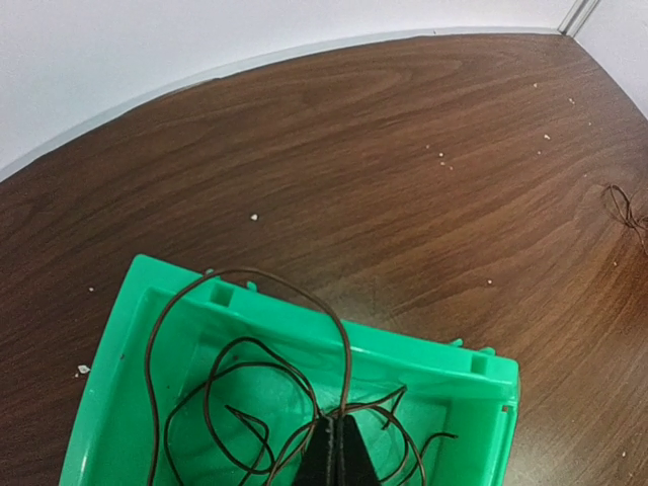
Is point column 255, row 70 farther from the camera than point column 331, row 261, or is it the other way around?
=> Point column 255, row 70
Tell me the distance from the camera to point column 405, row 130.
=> 245 mm
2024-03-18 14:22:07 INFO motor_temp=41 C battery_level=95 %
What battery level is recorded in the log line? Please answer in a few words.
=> 95 %
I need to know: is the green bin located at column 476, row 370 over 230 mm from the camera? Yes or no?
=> No
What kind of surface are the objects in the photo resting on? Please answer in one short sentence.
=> The objects are resting on a dark brown surface with a wood-grain pattern.
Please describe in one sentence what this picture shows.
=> The picture shows a green plastic bin holding loops of thin brown cord on a brown wood-grain surface, with the dark tip of a gripper at the lower edge and small pale specks scattered about.
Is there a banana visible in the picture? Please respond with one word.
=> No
